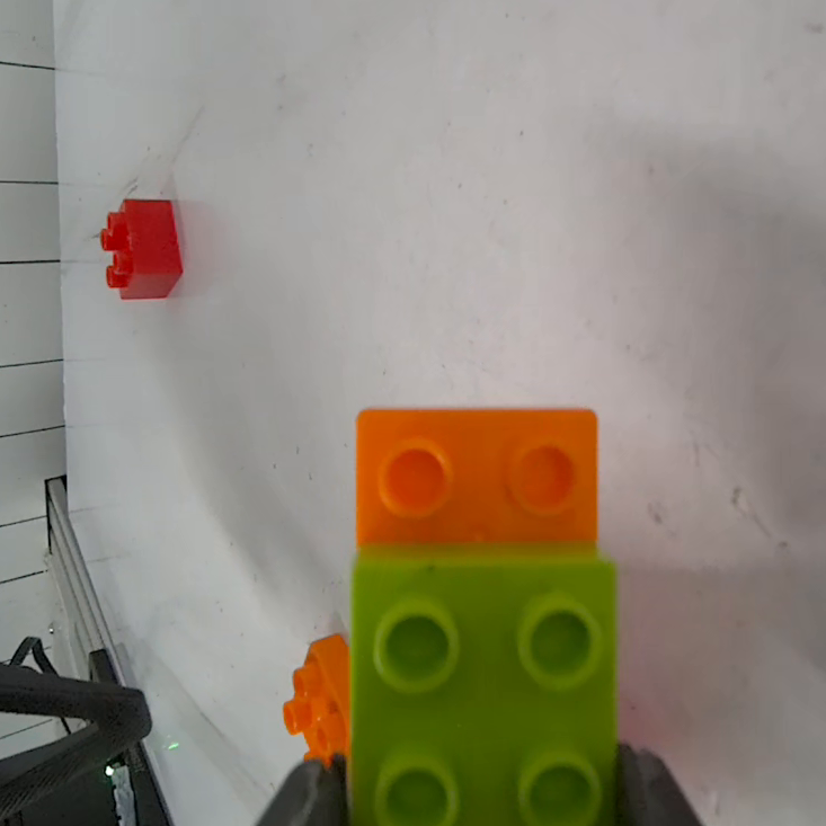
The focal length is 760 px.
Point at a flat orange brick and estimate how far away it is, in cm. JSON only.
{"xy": [472, 474], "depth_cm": 9.3}
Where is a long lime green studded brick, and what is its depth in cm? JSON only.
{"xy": [486, 804], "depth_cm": 8.6}
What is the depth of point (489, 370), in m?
0.159
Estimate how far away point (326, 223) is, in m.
0.215
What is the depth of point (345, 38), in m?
0.198
